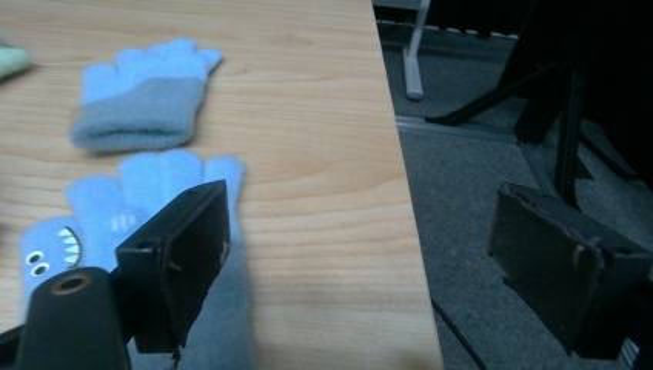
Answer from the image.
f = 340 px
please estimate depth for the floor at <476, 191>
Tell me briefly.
In this image, the depth of the floor at <476, 191> is roughly 110.3 cm.
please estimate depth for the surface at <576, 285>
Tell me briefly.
In this image, the depth of the surface at <576, 285> is roughly 6.5 cm.
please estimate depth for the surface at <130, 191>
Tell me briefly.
In this image, the depth of the surface at <130, 191> is roughly 14.7 cm.
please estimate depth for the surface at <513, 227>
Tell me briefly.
In this image, the depth of the surface at <513, 227> is roughly 8.3 cm.
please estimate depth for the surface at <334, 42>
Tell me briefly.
In this image, the depth of the surface at <334, 42> is roughly 30.1 cm.
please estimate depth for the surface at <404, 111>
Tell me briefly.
In this image, the depth of the surface at <404, 111> is roughly 137.5 cm.
